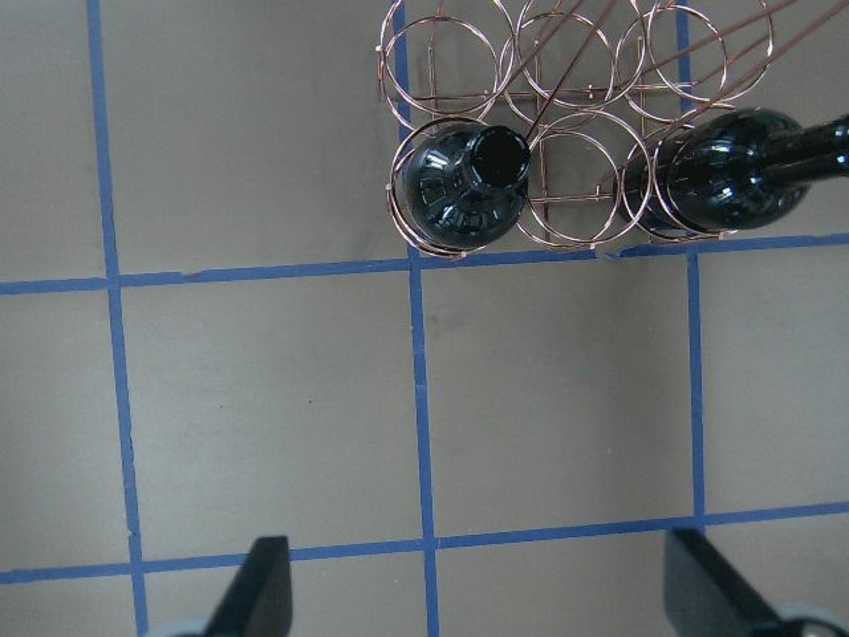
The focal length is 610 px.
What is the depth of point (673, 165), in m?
0.400
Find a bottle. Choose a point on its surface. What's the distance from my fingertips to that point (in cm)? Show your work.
Where the fingertips would meet: at (474, 545), depth: about 16.0 cm
Bottle: at (467, 173), depth: about 26.1 cm
Ahead = object depth - fingertip depth = 26.1 - 16.0 = 10.1 cm
Right of the fingertips: about 0.4 cm
Down from the fingertips: about -12.0 cm
Straight-line distance = sqrt(ahead^2 + right^2 + down^2) = sqrt(10.1^2 + 0.4^2 + (-12.0)^2) = 15.7 cm
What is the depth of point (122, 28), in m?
0.487
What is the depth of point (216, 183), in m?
0.499
